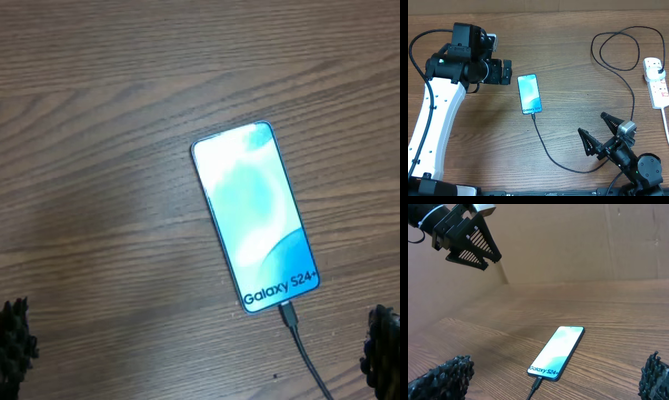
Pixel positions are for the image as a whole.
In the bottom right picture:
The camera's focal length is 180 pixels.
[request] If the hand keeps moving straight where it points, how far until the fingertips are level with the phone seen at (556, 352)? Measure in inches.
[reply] 9.0
